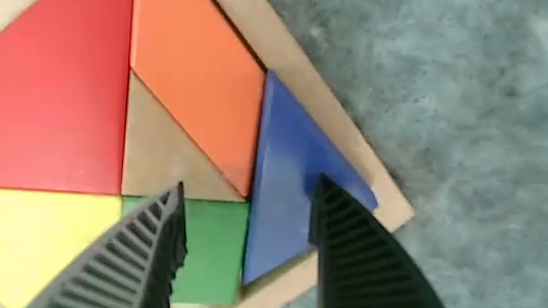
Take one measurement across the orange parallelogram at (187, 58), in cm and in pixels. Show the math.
True span ≈ 2.5 cm
Edge pixels: (149, 88), (230, 27)
Span in the image = sqrt((230 - 149)^2 + (88 - 27)^2) = 101 px
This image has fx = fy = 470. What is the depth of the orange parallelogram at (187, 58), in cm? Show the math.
Depth = focal length * true span / span in the image = 470 * 2.5 / 101 = 11.6 cm
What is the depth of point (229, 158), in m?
0.125
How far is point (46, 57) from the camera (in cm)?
11.2
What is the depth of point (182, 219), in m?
0.120
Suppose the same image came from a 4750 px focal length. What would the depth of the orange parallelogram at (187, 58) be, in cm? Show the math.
Depth = focal length * true span / span in the image = 4750 * 2.5 / 101 = 117.6 cm
